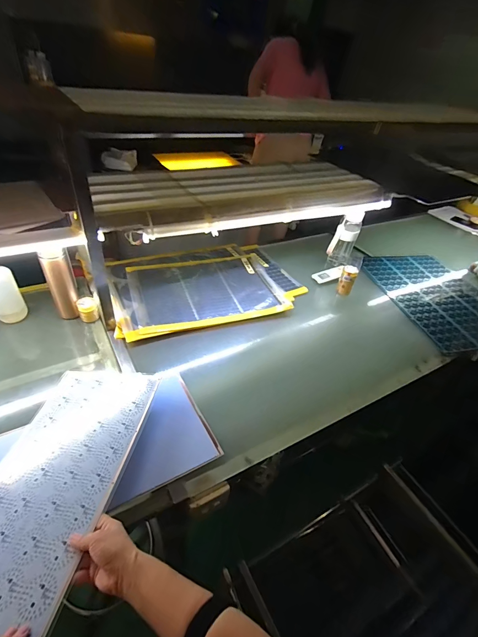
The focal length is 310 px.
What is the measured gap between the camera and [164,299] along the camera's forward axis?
1.001 m

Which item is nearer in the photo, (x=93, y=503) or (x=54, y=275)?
(x=93, y=503)

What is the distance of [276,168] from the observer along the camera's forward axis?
1179 millimetres

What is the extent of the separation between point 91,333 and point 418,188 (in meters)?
1.647

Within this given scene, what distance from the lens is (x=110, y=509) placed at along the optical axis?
52.9 centimetres

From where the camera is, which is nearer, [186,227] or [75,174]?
[75,174]

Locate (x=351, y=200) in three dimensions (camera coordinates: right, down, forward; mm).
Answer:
(374, -392, 1085)

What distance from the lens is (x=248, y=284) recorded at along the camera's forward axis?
1125 mm

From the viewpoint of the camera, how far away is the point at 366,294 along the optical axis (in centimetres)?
160.4

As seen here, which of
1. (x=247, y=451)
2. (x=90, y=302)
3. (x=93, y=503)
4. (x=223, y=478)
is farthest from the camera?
(x=90, y=302)

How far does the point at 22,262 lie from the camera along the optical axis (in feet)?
2.873

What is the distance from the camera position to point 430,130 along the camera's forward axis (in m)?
1.433

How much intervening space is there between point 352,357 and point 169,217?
0.720 m

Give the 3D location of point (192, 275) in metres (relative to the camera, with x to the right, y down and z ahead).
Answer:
(-0.169, -0.152, 1.133)

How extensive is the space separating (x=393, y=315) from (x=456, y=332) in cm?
20.9

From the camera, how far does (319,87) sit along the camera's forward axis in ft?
7.003

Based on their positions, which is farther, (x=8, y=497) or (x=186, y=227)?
(x=186, y=227)

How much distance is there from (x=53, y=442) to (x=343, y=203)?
41.17 inches

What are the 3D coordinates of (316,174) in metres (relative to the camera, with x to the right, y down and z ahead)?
(0.266, -0.495, 1.122)

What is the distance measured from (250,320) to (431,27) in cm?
161.0

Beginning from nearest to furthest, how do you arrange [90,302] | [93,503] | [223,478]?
[93,503] < [223,478] < [90,302]

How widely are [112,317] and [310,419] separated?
1.969 ft

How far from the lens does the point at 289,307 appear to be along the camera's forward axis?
1.047 meters
